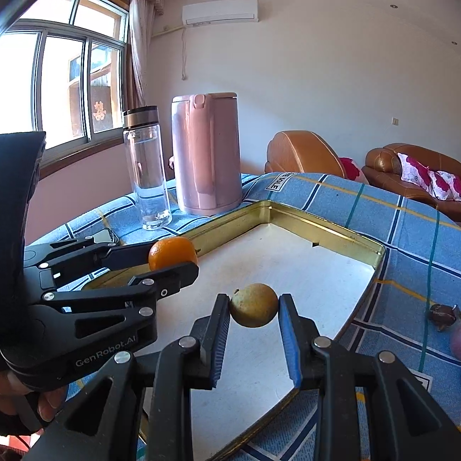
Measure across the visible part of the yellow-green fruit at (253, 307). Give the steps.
Actual span ≈ 2.4 cm
Edge pixels: (253, 283), (253, 327)
Span in pixels = 327 − 283 = 44 px
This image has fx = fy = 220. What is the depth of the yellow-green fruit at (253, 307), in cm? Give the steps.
Depth = focal length × actual span ÷ span in pixels = 220 × 2.4 ÷ 44 = 12.0 cm
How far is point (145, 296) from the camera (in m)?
0.11
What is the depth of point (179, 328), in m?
0.19
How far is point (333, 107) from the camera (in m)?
1.97
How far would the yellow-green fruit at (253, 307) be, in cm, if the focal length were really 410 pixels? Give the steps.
Depth = focal length × actual span ÷ span in pixels = 410 × 2.4 ÷ 44 = 22.4 cm
